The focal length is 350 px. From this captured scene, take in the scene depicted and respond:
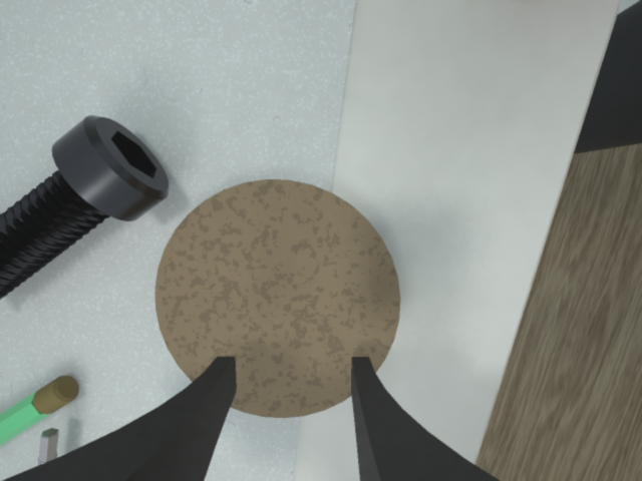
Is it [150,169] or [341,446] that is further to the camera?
[341,446]

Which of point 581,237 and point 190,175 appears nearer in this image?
point 190,175

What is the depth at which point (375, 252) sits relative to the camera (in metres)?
0.123

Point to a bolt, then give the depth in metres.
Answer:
(64,210), 0.105 metres

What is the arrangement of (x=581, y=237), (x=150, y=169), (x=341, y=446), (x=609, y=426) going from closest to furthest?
(x=150, y=169) < (x=341, y=446) < (x=609, y=426) < (x=581, y=237)

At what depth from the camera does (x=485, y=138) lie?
12.2cm

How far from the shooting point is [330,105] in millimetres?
121

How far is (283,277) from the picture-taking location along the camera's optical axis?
0.411ft

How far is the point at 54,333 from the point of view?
136 mm

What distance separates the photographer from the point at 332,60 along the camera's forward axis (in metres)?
0.119

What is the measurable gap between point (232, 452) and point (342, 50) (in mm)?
155

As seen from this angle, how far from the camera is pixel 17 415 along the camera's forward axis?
13.0 cm

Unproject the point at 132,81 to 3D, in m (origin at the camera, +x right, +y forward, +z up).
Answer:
(-0.065, 0.122, 0.055)

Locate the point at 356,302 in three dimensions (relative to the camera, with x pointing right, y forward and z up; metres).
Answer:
(0.013, 0.125, -0.022)

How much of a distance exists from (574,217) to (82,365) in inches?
26.46

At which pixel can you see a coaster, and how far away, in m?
[278,295], 0.126 m

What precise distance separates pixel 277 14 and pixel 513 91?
0.083 metres

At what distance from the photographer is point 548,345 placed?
0.569 meters

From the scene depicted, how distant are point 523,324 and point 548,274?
105mm
